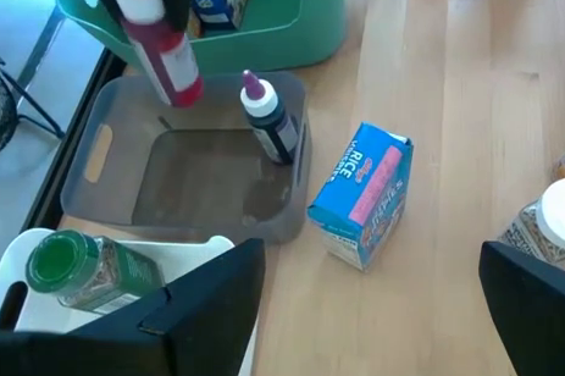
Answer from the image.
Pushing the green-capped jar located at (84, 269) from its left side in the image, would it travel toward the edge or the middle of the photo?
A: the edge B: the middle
B
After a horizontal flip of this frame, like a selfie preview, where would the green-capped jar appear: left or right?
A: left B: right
B
